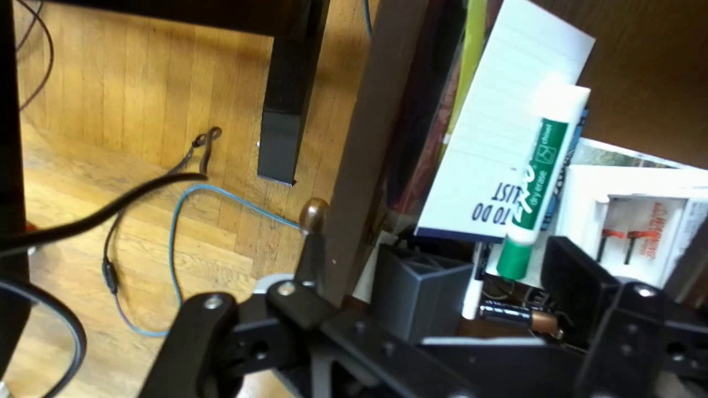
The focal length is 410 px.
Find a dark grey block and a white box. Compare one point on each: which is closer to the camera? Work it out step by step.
Dark grey block: at (425, 287), depth ≈ 24.3 cm
White box: at (624, 221), depth ≈ 21.6 cm
Comparison: 21.6 < 24.3
Answer: white box
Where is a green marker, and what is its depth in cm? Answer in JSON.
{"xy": [537, 180], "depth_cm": 22.5}
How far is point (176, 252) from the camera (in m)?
0.996
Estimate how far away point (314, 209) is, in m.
0.253
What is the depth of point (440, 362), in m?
0.081
